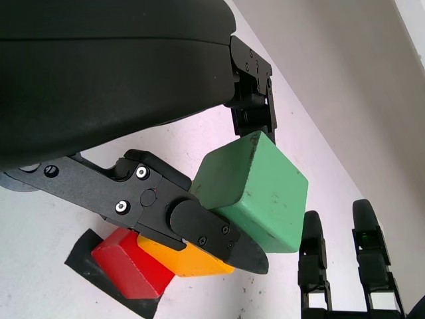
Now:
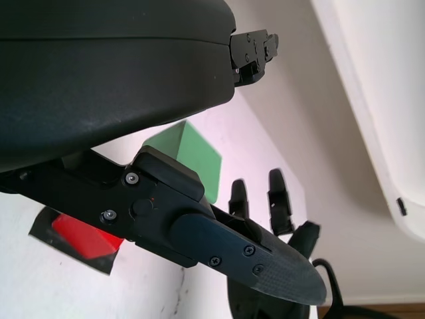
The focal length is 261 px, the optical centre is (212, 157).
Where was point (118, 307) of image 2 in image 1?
out of view
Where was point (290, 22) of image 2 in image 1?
[368, 32]
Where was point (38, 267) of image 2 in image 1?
[71, 305]
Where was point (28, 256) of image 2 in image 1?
[62, 290]
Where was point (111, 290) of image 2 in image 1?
out of view
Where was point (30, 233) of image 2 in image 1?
[67, 262]
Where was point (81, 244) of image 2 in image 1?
[121, 280]
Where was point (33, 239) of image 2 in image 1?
[70, 270]
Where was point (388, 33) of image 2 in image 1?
out of view
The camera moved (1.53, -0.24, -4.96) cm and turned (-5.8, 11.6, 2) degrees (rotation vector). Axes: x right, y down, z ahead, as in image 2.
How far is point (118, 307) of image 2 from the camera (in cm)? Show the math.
Match in image 1: out of view, so can't triangulate
Depth ~ 27.2 cm
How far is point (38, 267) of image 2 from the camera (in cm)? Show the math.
Match in image 1: (71, 305)
Lens distortion: small
Without the rotation = (71, 305) rotated by (5.8, -11.6, -2) degrees = (10, 295)
Disparity in x = 10 - 38 = -28 px
Pixels from centre = 10 - 212 = -202 px
Depth = (focal length * move right - pixels from centre * move ahead) / disparity = (261 * 1.53 - (-202) * (-4.96)) / (-28) = (399.33 - 1001.92) / (-28) = -602.59 / (-28) = 21.5 cm
